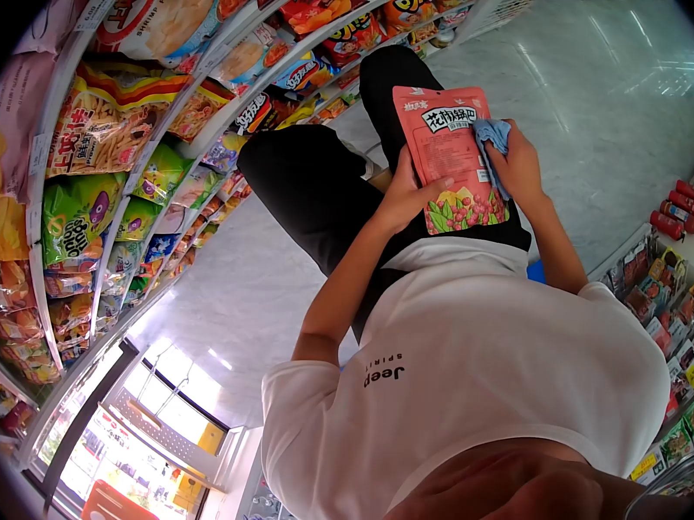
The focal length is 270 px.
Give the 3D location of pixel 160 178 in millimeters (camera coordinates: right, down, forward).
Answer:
(-416, -179, 465)

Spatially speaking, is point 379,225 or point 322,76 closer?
point 379,225

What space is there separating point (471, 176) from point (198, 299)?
180.8 cm

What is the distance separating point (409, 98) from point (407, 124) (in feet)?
0.161

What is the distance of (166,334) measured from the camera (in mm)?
1936

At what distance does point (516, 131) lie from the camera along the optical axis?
302 millimetres

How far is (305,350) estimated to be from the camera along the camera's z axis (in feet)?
1.368

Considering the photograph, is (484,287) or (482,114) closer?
(484,287)

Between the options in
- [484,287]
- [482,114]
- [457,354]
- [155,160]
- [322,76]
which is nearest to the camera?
[457,354]

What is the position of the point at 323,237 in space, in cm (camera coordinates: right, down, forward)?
(-4.4, -4.3, 49.4)

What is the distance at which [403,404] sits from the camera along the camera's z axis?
0.716 ft

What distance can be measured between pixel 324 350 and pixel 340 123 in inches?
38.18

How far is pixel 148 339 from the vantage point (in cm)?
189.9

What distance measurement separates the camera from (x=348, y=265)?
416 mm

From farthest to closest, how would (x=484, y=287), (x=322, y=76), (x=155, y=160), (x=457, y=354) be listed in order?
(x=322, y=76) > (x=155, y=160) > (x=484, y=287) > (x=457, y=354)

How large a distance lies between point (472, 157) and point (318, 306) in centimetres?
34.4

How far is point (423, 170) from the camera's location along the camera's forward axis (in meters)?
0.385

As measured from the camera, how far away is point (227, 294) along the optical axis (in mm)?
1525

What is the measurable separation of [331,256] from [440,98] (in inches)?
13.87

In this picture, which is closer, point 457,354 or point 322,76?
point 457,354

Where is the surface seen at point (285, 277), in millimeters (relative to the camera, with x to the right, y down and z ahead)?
(-331, 97, 1417)

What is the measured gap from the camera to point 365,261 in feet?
1.345

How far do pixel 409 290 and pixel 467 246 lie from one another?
12.9 centimetres
